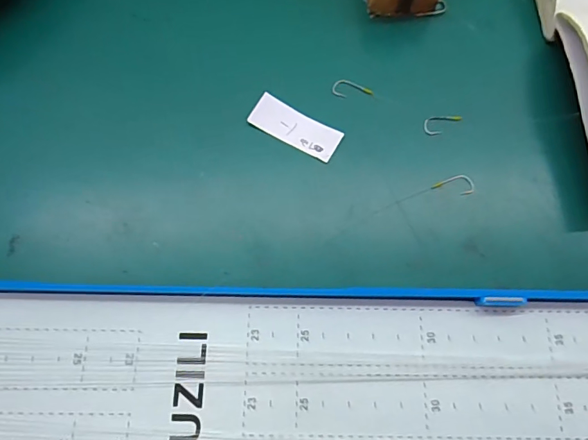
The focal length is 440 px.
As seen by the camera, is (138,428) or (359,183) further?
(359,183)

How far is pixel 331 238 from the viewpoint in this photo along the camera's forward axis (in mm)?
204

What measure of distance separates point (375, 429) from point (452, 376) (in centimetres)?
3.7

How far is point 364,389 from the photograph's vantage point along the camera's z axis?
0.172 m

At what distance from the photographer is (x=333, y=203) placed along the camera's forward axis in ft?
0.688

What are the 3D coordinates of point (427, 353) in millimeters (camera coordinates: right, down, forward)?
(54, 53, 176)

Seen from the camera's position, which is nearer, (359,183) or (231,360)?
(231,360)

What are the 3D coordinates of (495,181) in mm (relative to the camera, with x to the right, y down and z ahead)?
(99, -19, 215)

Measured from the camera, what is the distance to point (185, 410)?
0.559 ft

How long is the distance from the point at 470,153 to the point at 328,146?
0.072 meters

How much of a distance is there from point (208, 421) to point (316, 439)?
4.1 centimetres

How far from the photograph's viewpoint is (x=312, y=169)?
216 millimetres

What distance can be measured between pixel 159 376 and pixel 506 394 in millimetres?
136

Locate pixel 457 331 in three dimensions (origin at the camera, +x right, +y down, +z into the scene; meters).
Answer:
(0.066, 0.045, 0.178)

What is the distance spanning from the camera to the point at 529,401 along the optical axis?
170 mm

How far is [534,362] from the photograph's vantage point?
0.569ft

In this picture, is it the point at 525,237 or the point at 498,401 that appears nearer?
the point at 498,401

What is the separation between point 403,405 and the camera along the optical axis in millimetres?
170

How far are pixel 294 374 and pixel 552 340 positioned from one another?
105mm

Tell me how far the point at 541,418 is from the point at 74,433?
177 millimetres

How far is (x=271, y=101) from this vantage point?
225mm
